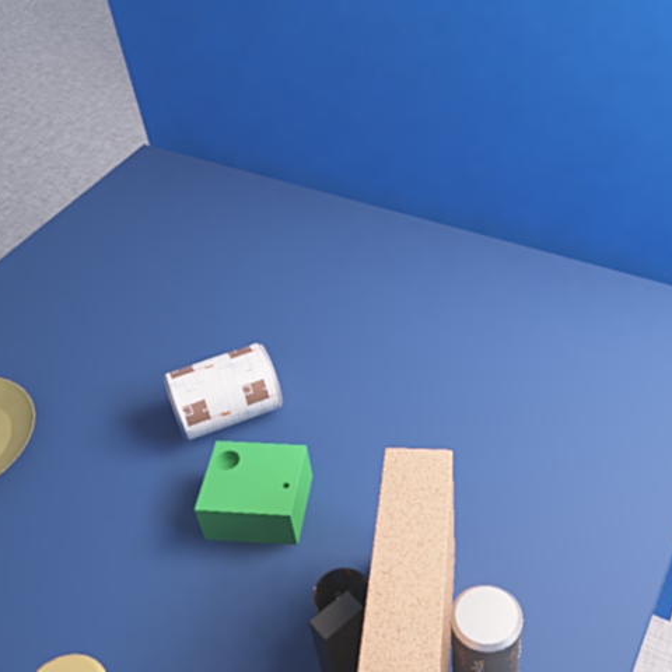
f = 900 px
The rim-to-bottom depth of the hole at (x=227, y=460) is 1.4 cm.
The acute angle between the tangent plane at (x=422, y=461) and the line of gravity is 90 degrees.
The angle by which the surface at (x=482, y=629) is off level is 0 degrees.
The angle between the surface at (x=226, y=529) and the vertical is 0 degrees.
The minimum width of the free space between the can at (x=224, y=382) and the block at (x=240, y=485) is 3.8 cm.
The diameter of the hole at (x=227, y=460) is 2.4 cm.
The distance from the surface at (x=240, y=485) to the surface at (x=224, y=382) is 12.2 cm.
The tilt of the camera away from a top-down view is 46 degrees.
